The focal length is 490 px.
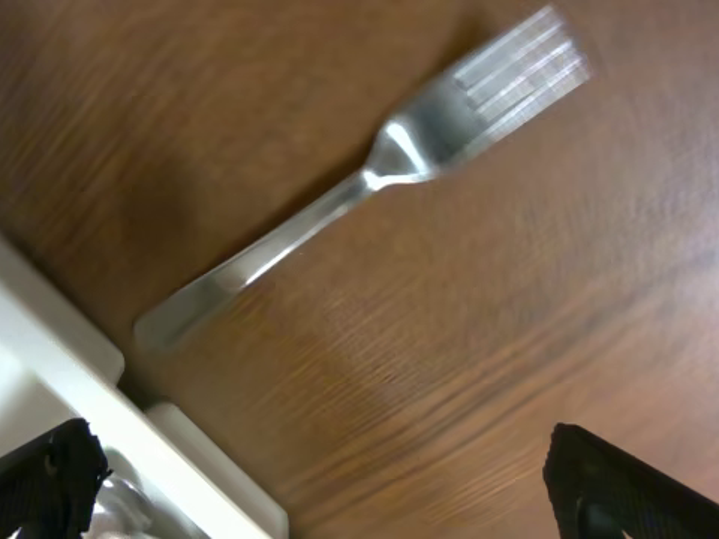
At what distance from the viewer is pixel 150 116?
17.5 centimetres

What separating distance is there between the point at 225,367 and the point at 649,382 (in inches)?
6.59

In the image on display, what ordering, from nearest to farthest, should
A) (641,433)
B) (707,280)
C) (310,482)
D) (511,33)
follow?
1. (511,33)
2. (707,280)
3. (641,433)
4. (310,482)

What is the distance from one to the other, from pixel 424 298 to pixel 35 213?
0.534 feet

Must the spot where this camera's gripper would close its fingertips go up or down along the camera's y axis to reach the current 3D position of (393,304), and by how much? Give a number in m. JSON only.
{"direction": "up", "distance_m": 0.021}

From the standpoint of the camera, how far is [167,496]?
167 mm

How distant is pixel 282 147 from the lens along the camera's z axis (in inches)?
6.88

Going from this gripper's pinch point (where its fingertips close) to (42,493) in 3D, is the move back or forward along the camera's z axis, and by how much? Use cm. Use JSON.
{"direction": "back", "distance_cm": 2.2}

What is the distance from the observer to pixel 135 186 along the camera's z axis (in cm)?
18.3

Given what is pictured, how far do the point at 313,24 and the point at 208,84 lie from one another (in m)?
0.043

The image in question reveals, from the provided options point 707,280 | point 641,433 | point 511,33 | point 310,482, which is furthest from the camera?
point 310,482

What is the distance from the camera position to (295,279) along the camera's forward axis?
19.0 cm

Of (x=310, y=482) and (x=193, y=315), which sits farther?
(x=310, y=482)

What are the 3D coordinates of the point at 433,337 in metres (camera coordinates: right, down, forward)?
(0.029, 0.027, 0.193)

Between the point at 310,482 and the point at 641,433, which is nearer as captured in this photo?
the point at 641,433

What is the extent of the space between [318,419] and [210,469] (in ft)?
0.166

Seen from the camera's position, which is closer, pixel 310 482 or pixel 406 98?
pixel 406 98

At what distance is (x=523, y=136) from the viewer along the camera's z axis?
0.552 ft

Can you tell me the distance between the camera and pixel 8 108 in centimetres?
17.7

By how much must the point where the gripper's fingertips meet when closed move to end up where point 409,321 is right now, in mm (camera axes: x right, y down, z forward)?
(27, -14, 97)

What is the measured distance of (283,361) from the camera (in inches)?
7.94

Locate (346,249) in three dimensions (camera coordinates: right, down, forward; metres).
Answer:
(-0.005, -0.008, 0.185)

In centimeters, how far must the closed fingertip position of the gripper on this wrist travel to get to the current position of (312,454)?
13.0

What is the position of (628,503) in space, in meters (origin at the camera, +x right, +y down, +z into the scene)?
(0.039, 0.034, 0.074)

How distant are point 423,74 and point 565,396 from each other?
0.133 meters

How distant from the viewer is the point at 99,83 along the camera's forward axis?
0.565 feet

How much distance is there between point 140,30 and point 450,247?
13.6 cm
